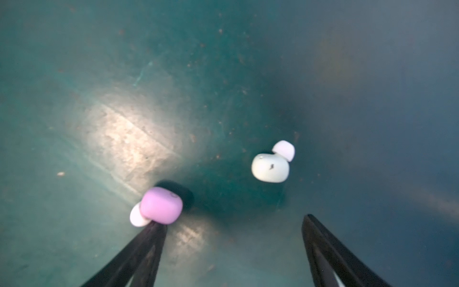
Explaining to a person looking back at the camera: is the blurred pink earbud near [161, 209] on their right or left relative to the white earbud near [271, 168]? right
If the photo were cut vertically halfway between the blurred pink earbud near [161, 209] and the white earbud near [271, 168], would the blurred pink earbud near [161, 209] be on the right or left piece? left
